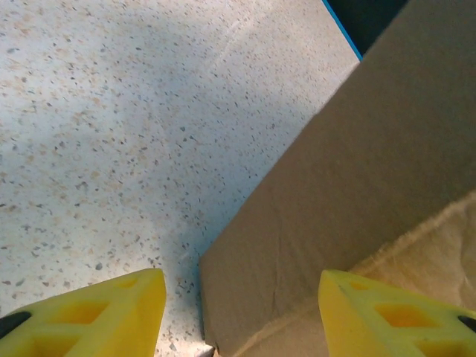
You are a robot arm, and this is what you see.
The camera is 15.9 centimetres above the floor.
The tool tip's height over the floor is 8.3 centimetres.
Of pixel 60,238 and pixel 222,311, pixel 222,311 is higher.
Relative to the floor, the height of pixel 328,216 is 10.5 centimetres.
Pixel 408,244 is 12.6 centimetres above the floor.
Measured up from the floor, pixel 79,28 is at 0.0 centimetres.
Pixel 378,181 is 12.7 centimetres above the floor.
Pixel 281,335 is 6.0 centimetres above the floor.
